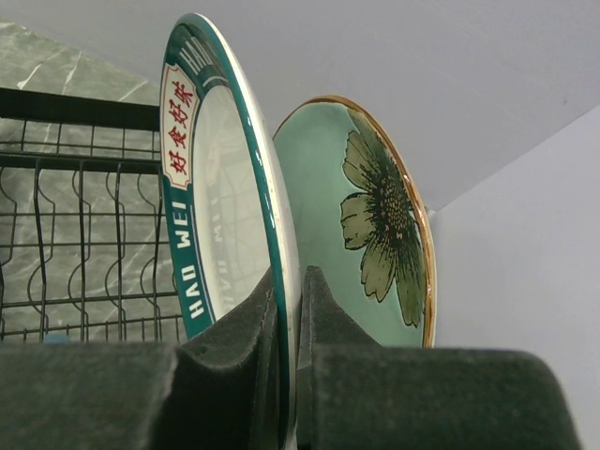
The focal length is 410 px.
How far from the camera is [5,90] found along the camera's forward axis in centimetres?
43.9

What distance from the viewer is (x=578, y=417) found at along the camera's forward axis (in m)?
0.393

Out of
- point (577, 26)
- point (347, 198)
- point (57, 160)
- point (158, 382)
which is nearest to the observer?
point (158, 382)

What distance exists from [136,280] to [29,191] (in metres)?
0.155

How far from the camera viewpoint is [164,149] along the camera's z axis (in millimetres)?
256

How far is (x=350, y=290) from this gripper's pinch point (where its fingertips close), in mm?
71

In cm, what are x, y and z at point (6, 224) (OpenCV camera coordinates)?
(-31.5, -0.1, 44.1)

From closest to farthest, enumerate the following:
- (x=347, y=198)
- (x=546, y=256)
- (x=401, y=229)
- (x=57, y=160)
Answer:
(x=401, y=229), (x=347, y=198), (x=57, y=160), (x=546, y=256)

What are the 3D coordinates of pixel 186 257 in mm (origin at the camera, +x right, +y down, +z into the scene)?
(-74, 21, 269)

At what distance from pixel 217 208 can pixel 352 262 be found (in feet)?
0.276

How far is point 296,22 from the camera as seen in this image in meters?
0.486

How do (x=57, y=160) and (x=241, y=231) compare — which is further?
(x=57, y=160)

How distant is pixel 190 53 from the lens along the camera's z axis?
0.609 ft

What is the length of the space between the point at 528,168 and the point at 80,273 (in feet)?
1.954

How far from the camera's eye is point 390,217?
0.183 m

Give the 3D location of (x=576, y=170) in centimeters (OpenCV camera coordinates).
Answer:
(34.4, -6.8, 49.2)

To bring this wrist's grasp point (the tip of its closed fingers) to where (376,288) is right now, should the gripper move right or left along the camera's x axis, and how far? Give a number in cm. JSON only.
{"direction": "right", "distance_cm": 3.8}

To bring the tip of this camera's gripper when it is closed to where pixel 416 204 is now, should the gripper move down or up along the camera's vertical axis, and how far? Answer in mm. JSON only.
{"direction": "up", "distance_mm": 25}

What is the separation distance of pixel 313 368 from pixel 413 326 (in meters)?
0.143

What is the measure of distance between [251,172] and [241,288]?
7.0 cm

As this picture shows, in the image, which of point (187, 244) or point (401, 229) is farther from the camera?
point (187, 244)

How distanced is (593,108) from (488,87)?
0.134 metres

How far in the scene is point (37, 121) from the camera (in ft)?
1.568

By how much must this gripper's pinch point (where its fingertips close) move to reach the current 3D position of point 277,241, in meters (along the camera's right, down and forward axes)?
(-0.004, -0.014, -0.043)

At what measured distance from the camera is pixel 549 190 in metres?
0.519

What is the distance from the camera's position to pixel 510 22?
0.431 m

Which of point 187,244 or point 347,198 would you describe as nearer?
point 347,198
